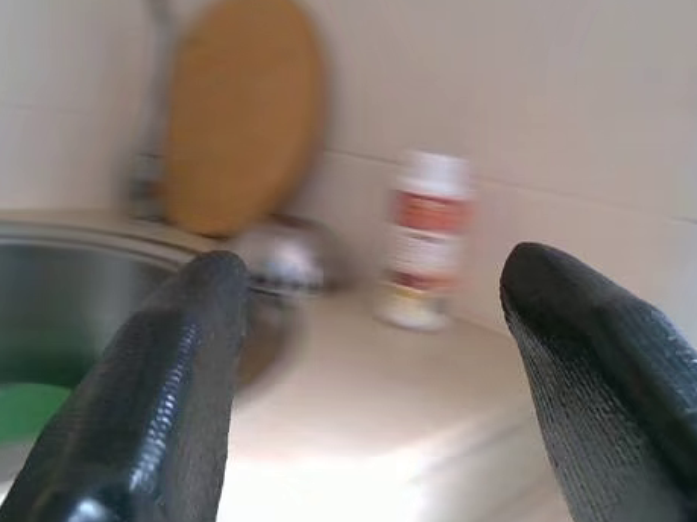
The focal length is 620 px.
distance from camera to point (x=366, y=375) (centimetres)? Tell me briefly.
37.7 centimeters or so.

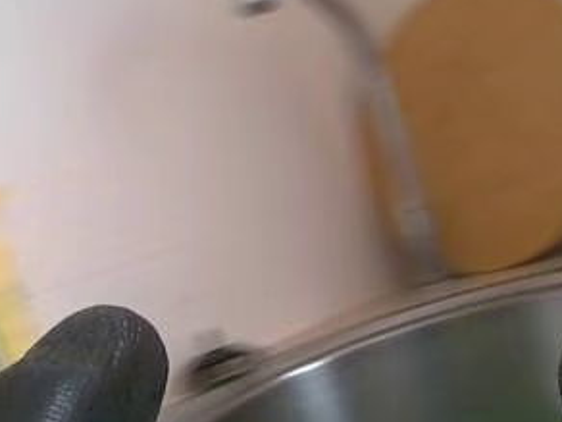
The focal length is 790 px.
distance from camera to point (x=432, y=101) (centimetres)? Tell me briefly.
81.2 centimeters or so.

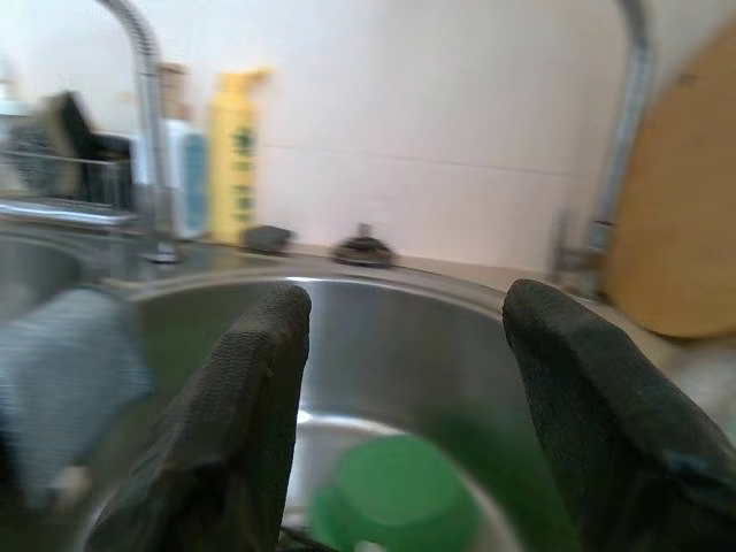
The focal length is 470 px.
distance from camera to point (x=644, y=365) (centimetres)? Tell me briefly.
6.5 centimeters or so.

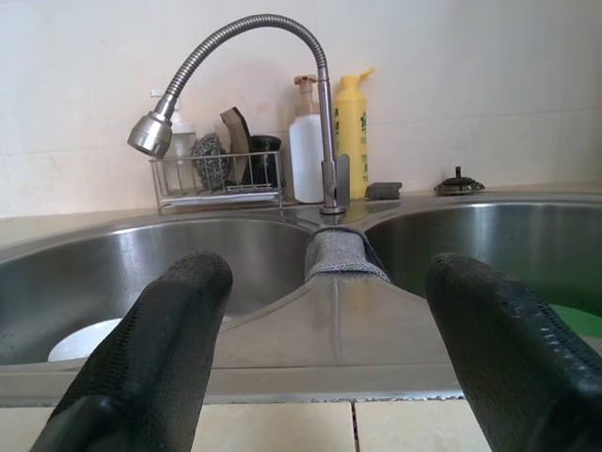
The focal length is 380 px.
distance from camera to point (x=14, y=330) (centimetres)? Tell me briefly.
43.2 centimeters or so.

